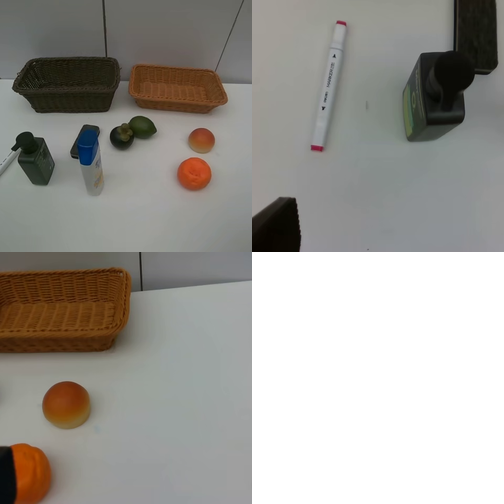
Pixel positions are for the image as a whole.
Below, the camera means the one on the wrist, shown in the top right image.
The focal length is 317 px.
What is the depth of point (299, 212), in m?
0.111
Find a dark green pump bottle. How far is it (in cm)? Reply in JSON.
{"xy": [436, 97], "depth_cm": 25.5}
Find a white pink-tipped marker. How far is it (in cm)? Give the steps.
Pixel: (328, 86)
Edges: (317, 150), (342, 21)
Size in pixels = √((342 − 317)² + (150 − 21)²) = 131 px
Actual size ≈ 15.0 cm
Distance = focal length × actual size / size in pixels = 317 × 15.0 / 131 = 36.3 cm
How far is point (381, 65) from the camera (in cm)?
37.4
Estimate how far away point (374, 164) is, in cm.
34.9
